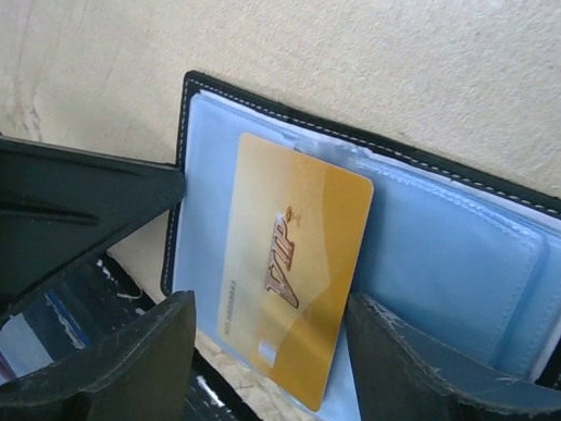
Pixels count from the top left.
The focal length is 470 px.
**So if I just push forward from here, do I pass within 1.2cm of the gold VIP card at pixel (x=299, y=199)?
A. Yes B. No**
B

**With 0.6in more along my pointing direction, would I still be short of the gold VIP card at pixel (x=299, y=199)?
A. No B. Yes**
B

